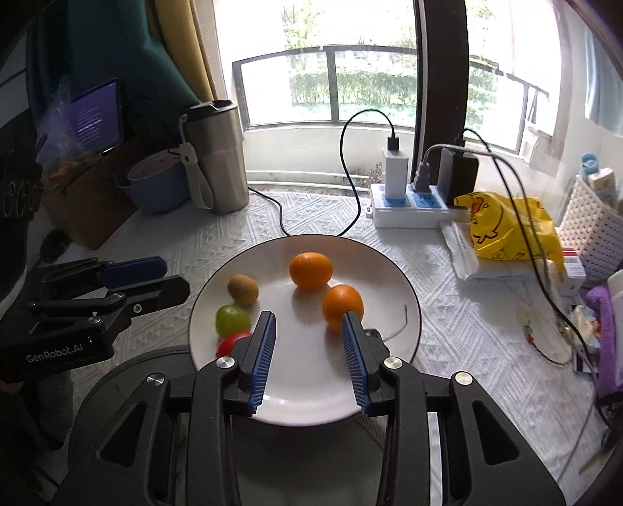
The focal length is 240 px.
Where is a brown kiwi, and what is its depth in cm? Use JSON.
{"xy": [242, 289], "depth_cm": 19.6}
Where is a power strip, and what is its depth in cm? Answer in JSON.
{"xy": [405, 206], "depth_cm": 27.0}
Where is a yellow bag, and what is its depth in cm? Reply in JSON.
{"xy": [506, 230], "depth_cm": 17.1}
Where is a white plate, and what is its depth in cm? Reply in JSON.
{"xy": [312, 382], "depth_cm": 15.3}
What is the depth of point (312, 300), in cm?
21.0
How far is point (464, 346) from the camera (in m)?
0.16
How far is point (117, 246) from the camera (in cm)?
31.2
